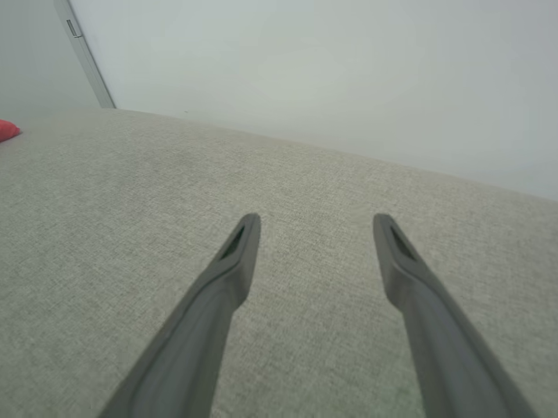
the pale wall at <406, 69> or the spot at pixel <307, 133> in front ... the pale wall at <406, 69>
lens-to-spot at pixel <284, 253> distance ... 6.8 inches
estimated depth of the spot at pixel <83, 128> ... 15.7 inches
